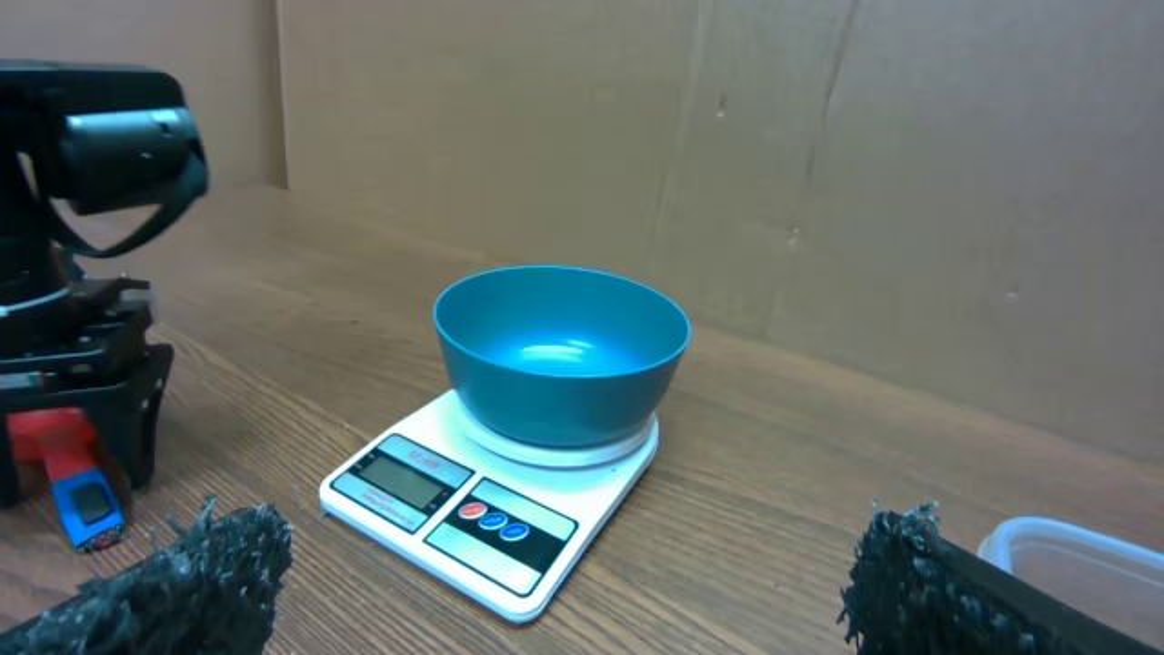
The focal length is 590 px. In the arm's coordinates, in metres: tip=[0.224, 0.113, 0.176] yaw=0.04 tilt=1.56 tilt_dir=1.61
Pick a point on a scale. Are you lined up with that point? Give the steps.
Scale: pixel (486, 506)
Spot straight below the gripper: below the picture
Gap right in the picture ~ -0.033 m
Gap up in the picture ~ 0.189 m
Picture right, in the arm's axes = (cos(yaw), sin(yaw)) = (cos(0.04), sin(0.04)) = (0.999, 0.040)
Picture up, in the arm's axes = (-sin(yaw), cos(yaw)) = (-0.040, 0.999)
Move = gap right * picture right + gap up * picture up = -0.033 * (0.999, 0.040) + 0.189 * (-0.040, 0.999) = (-0.041, 0.187) m
Goal = tip + move = (0.224, 0.113) + (-0.041, 0.187) = (0.183, 0.300) m
Length of the move = sqrt((-0.041)**2 + 0.187**2) = 0.191 m
Lined up (within 0.02 m)? 0.191 >= 0.02, so no
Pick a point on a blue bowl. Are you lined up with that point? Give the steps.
Blue bowl: pixel (564, 337)
Spot straight below the gripper: below the picture
Gap right in the picture ~ 0.004 m
Gap up in the picture ~ 0.347 m
Picture right, in the arm's axes = (cos(yaw), sin(yaw)) = (cos(0.04), sin(0.04)) = (0.999, 0.040)
Picture up, in the arm's axes = (-sin(yaw), cos(yaw)) = (-0.040, 0.999)
Move = gap right * picture right + gap up * picture up = 0.004 * (0.999, 0.040) + 0.347 * (-0.040, 0.999) = (-0.010, 0.347) m
Goal = tip + move = (0.224, 0.113) + (-0.010, 0.347) = (0.214, 0.460) m
Length of the move = sqrt((-0.010)**2 + 0.347**2) = 0.347 m
Lined up (within 0.02 m)? 0.347 >= 0.02, so no
